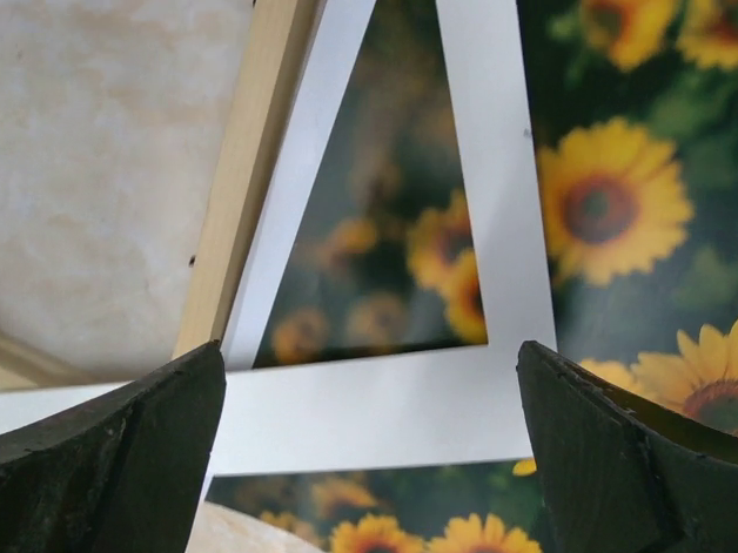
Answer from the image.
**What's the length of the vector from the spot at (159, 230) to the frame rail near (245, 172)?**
60 millimeters

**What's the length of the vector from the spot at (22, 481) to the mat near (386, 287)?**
152 millimeters

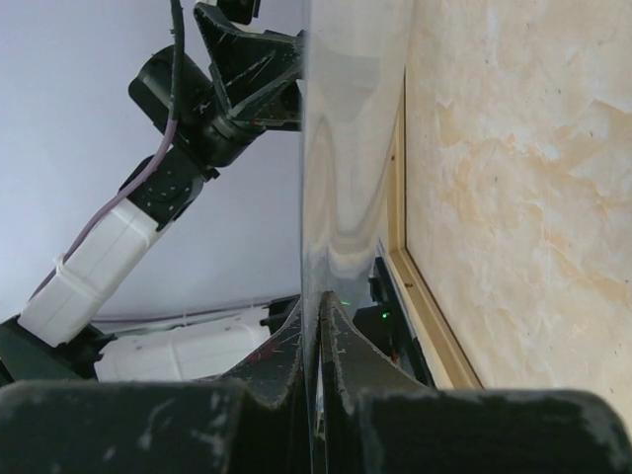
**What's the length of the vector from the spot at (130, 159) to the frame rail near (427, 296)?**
507 millimeters

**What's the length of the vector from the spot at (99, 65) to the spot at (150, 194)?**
257 millimeters

